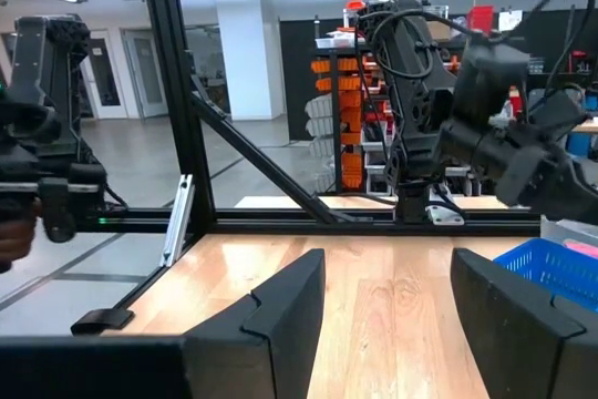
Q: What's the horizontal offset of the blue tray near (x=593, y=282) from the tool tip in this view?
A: right 25.6 centimeters
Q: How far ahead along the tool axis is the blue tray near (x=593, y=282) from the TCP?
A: roughly 24.1 centimeters
